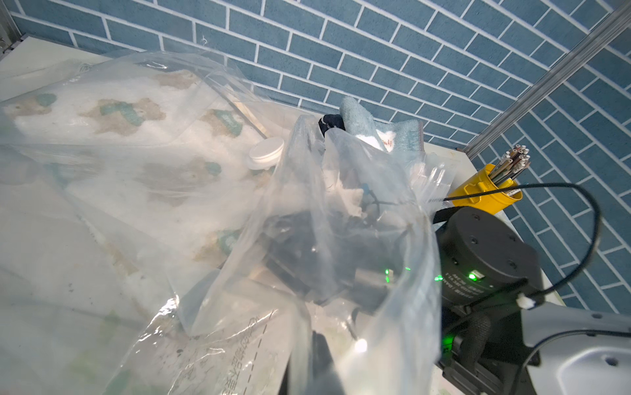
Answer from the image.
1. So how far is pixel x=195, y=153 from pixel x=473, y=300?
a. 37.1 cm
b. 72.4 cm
a. 37.1 cm
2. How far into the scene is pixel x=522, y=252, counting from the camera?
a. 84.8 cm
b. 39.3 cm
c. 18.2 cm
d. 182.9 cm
c. 18.2 cm
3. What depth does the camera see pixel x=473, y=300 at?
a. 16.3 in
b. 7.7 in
b. 7.7 in
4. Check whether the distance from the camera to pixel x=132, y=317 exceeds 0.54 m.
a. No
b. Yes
a. No
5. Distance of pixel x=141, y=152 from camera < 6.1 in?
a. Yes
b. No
b. No
